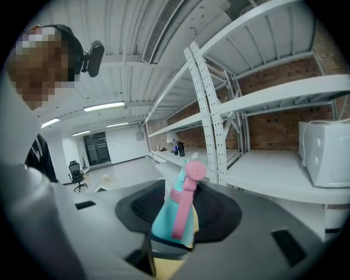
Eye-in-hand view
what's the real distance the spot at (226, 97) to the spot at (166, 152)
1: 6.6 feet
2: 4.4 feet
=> 2
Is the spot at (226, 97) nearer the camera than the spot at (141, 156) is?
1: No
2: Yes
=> 2
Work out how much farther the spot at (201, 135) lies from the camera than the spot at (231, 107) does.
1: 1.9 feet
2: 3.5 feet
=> 2
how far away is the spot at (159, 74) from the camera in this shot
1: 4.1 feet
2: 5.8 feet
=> 2
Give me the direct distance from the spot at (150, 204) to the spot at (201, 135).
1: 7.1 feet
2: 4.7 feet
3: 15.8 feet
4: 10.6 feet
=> 2
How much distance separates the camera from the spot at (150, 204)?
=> 0.2 feet
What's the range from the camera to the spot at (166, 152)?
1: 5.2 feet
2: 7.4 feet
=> 1
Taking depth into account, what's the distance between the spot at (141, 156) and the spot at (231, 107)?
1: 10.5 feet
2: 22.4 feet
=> 2
